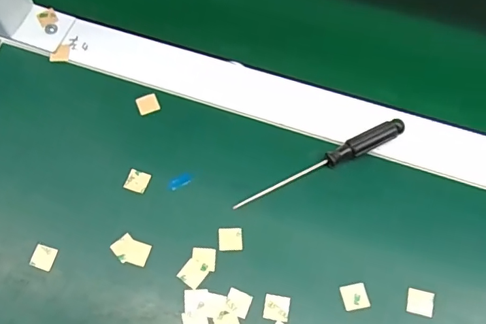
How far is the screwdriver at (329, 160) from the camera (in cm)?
32.7
